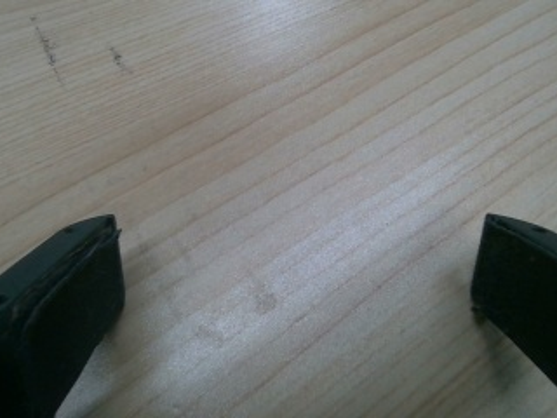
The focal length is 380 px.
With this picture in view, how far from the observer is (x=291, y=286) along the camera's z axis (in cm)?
9.8

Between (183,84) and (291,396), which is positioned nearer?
(291,396)

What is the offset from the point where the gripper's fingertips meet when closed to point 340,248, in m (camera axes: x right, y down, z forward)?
(0.013, 0.004, -0.010)

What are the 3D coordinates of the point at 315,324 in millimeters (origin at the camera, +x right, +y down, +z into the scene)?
(9, 29, 94)

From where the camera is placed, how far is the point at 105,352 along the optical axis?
8.9 cm

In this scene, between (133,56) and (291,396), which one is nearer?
(291,396)

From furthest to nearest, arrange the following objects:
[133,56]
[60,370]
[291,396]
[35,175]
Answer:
[133,56] > [35,175] > [291,396] > [60,370]

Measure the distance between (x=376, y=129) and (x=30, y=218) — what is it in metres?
0.11

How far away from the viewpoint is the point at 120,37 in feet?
0.45

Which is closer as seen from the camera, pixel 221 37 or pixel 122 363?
pixel 122 363

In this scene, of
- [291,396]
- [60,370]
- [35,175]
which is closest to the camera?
[60,370]

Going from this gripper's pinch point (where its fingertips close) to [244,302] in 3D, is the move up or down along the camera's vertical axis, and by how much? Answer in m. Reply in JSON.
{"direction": "down", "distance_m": 0.017}

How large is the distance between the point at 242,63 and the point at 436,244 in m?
0.09

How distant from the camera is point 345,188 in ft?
0.37

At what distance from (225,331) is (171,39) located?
0.11m

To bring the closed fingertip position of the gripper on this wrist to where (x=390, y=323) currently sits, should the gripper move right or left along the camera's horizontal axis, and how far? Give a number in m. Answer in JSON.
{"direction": "right", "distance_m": 0.024}

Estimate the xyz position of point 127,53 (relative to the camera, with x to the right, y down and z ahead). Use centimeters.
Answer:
(-5.5, -5.6, 13.3)

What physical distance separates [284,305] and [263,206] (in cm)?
2.9

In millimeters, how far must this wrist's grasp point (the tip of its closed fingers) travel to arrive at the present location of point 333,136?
33

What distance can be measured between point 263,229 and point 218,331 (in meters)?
0.03

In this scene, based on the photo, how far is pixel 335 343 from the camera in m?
0.09

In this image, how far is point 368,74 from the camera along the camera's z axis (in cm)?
13.3

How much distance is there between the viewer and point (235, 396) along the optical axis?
3.39 inches

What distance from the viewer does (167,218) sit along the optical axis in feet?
0.34

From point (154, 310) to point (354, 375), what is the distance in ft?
0.17

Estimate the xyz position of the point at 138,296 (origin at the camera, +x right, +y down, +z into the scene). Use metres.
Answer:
(-0.036, 0.023, 0.095)

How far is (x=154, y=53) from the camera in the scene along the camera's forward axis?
0.13 m
